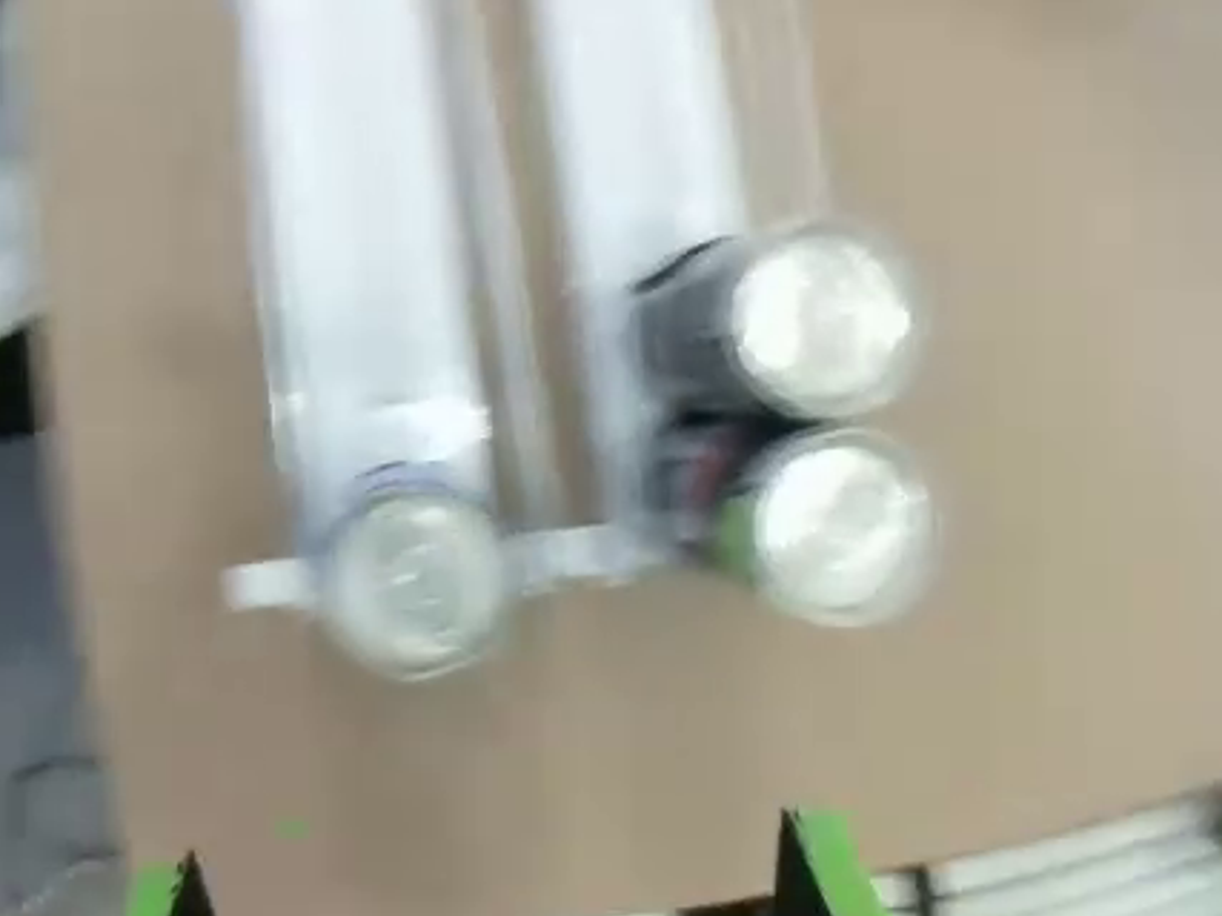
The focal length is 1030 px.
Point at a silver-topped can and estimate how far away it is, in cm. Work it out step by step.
Position in the image: (819, 516)
Edges: (784, 609), (800, 430)
Apparent size = sqrt((800 - 784)^2 + (609 - 430)^2) = 180 px
Actual size ≈ 4.9 cm
Distance = focal length * actual size / apparent size = 1030 * 4.9 / 180 = 28.0 cm
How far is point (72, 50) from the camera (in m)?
0.36
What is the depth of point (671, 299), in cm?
31.4
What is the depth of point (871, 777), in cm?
43.9
